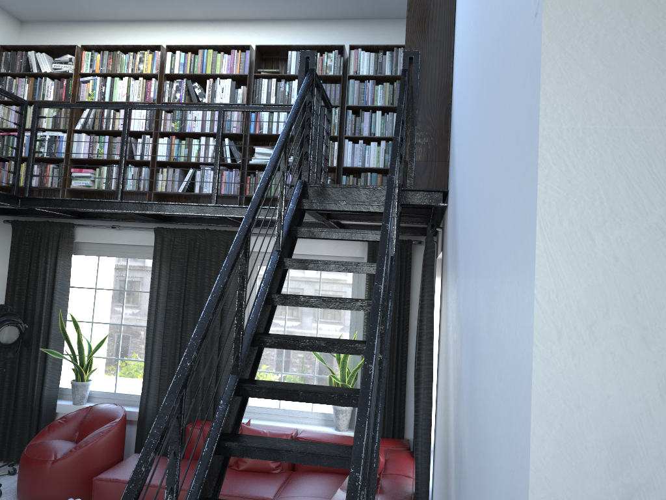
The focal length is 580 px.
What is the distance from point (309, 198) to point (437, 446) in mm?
1571

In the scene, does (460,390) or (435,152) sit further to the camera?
(435,152)

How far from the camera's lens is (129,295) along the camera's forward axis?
5861 millimetres

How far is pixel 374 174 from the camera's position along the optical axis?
5199 millimetres

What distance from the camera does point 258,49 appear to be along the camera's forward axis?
18.2 ft

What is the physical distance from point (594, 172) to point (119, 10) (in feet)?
19.7

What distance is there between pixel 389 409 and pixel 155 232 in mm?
2780

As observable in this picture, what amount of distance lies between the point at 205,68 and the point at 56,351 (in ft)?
10.3

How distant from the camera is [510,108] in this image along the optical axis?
103 cm

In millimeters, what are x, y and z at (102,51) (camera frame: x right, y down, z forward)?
(-2340, -1782, 5849)

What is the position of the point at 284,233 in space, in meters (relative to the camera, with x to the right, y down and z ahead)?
(-0.25, 0.03, 2.96)

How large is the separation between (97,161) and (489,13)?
5.04m

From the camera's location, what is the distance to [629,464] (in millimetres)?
708

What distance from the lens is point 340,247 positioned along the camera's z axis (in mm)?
5449

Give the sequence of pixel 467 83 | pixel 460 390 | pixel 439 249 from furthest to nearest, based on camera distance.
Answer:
pixel 439 249 → pixel 467 83 → pixel 460 390

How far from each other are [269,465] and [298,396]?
281 cm

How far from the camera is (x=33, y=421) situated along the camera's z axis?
5614 millimetres

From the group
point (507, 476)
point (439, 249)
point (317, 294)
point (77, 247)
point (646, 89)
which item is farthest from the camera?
point (77, 247)

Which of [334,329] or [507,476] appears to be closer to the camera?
[507,476]

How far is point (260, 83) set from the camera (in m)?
5.46

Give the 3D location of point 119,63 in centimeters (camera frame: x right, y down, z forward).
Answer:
(-210, -161, 569)

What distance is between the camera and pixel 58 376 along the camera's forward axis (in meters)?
5.67

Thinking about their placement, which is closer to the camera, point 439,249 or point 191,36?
point 439,249
